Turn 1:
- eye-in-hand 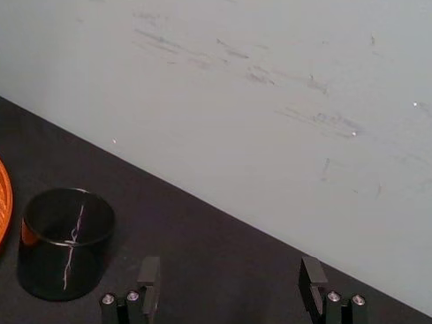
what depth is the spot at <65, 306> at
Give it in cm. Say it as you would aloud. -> twenty-five centimetres
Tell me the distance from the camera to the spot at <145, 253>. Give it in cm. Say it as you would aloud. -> thirty-three centimetres
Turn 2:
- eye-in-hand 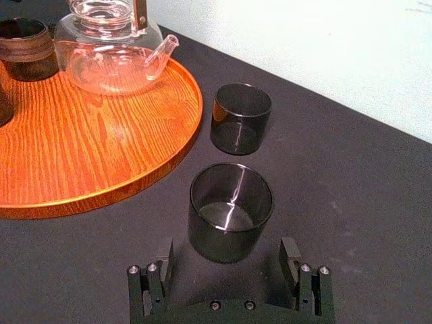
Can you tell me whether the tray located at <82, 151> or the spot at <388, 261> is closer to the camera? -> the spot at <388, 261>
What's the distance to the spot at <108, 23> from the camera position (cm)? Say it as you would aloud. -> thirty-one centimetres
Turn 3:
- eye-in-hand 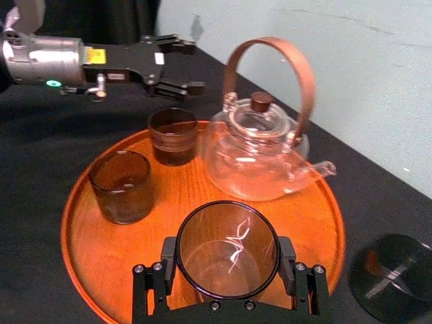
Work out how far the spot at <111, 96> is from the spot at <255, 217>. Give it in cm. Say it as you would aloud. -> forty-six centimetres
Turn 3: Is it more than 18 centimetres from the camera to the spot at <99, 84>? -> yep
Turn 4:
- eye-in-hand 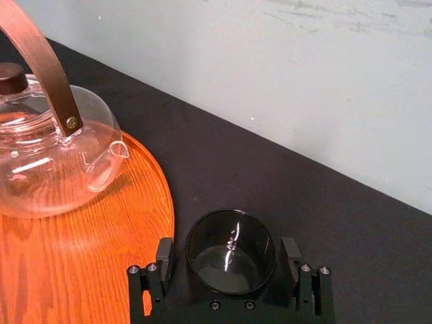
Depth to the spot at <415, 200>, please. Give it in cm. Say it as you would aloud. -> thirty centimetres
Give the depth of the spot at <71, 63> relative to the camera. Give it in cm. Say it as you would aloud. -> forty-eight centimetres
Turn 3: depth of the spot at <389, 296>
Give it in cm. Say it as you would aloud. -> twenty-three centimetres
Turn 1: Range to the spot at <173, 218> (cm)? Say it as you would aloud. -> thirty-nine centimetres
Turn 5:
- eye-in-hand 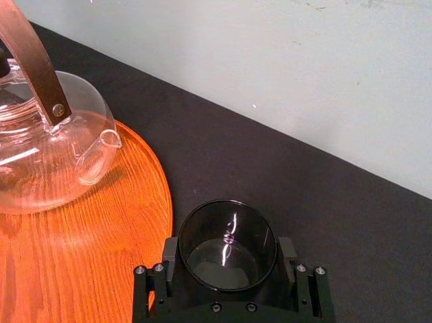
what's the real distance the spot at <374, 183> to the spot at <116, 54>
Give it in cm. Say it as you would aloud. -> forty-three centimetres
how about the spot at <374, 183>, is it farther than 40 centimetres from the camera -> nope
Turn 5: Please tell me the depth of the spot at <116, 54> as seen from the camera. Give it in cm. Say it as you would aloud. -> forty-five centimetres
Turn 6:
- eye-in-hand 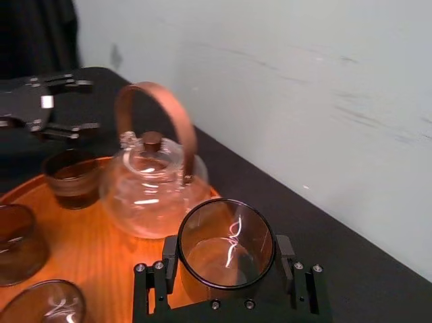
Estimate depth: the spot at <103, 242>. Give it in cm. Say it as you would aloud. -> thirty-four centimetres
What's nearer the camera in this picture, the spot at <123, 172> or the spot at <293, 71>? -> the spot at <123, 172>
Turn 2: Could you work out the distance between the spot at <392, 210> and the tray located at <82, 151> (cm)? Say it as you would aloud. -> thirty-four centimetres
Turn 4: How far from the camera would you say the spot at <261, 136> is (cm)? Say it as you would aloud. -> thirty-seven centimetres
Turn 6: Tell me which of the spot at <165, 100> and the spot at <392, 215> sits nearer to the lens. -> the spot at <165, 100>
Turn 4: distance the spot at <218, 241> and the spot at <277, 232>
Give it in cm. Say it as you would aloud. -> six centimetres
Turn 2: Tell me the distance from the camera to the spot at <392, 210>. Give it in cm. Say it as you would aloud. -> twenty-eight centimetres
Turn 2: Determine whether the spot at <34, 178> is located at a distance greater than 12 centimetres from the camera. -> yep
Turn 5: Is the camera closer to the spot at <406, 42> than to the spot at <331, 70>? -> yep
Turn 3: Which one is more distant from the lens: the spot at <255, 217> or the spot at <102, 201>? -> the spot at <102, 201>
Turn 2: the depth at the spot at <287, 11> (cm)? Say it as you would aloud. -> forty centimetres
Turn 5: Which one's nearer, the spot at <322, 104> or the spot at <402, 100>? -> the spot at <402, 100>
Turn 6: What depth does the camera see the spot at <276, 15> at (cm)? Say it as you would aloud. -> thirty-seven centimetres
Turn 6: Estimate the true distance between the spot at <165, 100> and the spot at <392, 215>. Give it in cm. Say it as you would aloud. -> thirty-three centimetres
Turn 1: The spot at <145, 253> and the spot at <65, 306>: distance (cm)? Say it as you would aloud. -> nine centimetres
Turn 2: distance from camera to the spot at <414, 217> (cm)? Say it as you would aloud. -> twenty-eight centimetres
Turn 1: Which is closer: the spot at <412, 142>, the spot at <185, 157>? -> the spot at <412, 142>
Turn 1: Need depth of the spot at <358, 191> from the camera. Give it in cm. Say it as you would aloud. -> thirty-eight centimetres
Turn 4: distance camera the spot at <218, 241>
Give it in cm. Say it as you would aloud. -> twenty-four centimetres
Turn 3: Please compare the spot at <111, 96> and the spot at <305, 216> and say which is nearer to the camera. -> the spot at <305, 216>
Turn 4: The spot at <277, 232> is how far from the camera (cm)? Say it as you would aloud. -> twenty-six centimetres
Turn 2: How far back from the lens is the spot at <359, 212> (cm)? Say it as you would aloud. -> twenty-seven centimetres
